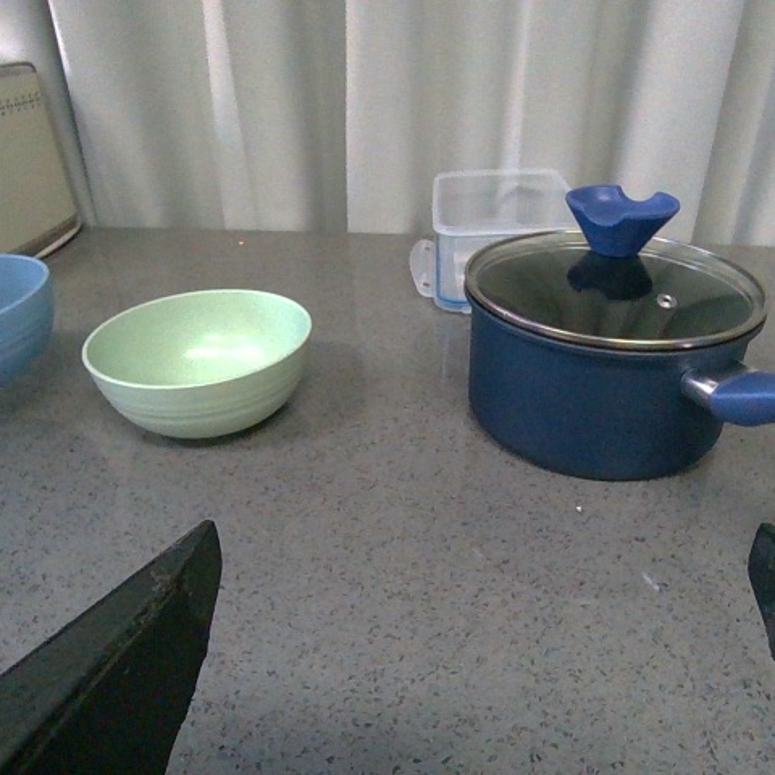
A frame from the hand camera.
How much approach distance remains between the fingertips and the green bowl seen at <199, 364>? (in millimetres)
309 millimetres
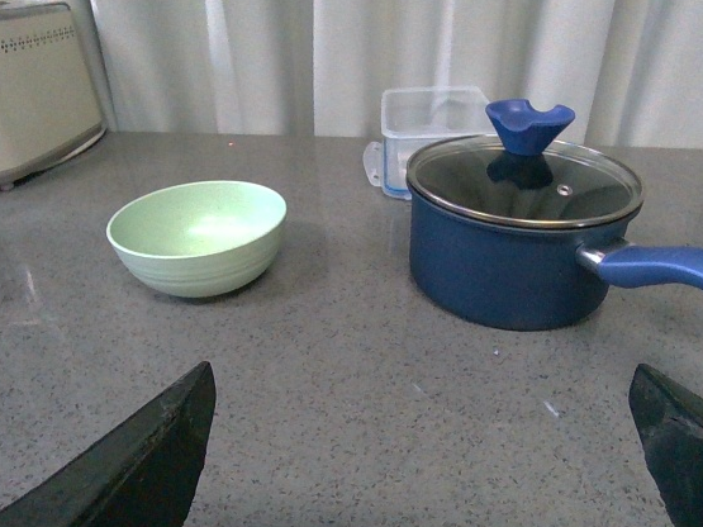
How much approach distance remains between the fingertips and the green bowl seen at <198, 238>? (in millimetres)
309 millimetres
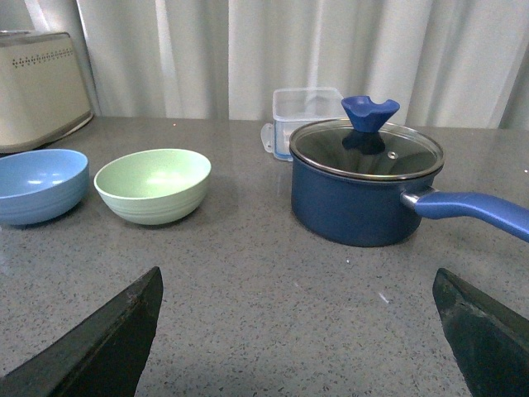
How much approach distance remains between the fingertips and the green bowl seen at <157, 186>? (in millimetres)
311 millimetres
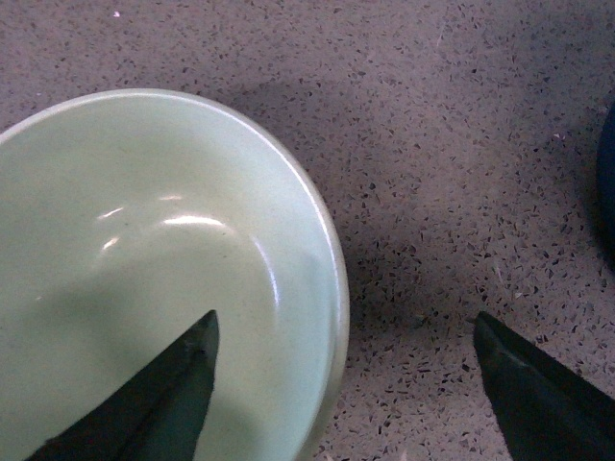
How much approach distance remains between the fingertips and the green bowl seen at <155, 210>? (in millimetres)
55 millimetres
